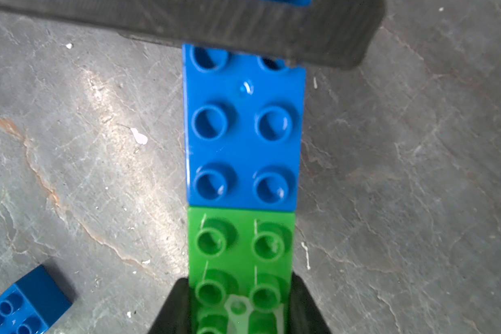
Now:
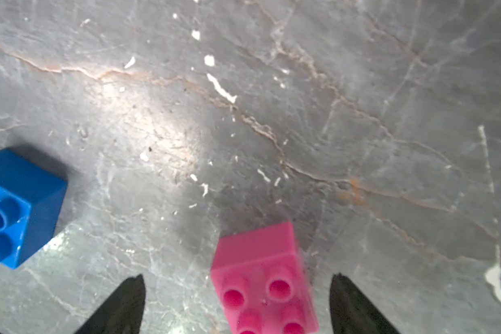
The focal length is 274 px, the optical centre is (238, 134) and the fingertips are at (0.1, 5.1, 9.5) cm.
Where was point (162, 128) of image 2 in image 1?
[148, 304]
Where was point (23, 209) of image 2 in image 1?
[41, 327]
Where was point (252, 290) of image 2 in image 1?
out of view
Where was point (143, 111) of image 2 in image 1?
[141, 290]
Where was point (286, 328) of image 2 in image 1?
out of view
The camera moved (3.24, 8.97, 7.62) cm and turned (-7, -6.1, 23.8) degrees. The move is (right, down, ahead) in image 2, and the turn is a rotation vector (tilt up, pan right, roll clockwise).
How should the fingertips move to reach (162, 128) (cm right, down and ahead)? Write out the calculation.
Match in image 1: (148, 304)
Lens distortion: small, but non-square pixels can throw off triangulation
Depth ≈ 10.7 cm
Right of the camera = (x - centre x) × depth / focal length = (162 - 238) × 10.7 / 274 = -3.0 cm
Down from the camera = (y - centre y) × depth / focal length = (128 - 134) × 10.7 / 274 = -0.2 cm
From the fingertips = (right, down, depth) - fingertips = (-3.0, -0.2, 10.7) - (0.1, 5.1, 9.5) = (-3.1, -5.3, 1.2) cm
If I closed now, would that point be between the fingertips? no
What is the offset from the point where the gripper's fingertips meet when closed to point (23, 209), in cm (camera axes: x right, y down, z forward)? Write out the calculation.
Match in image 1: (41, 327)
Lens distortion: small
Corrected for the turn = (41, 327) rotated by (7, 6.1, -23.8) degrees = (169, 321)
Disparity in x = 169 - 23 = 146 px
Pixels from centre = 169 - 238 = -69 px
Depth = (focal length × move right - pixels from centre × move ahead) / disparity = (274 × 3.24 - (-69) × 7.62) / 146 = (887.76 - (-525.78)) / 146 = 1413.54 / 146 = 9.7 cm
Right of the camera = (x - centre x) × depth / focal length = (23 - 238) × 9.7 / 274 = -7.6 cm
Down from the camera = (y - centre y) × depth / focal length = (209 - 134) × 9.7 / 274 = 2.7 cm
From the fingertips = (right, down, depth) - fingertips = (-7.6, 2.7, 9.7) - (0.1, 5.1, 9.5) = (-7.7, -2.4, 0.2) cm
If I closed now, would that point be between the fingertips? no
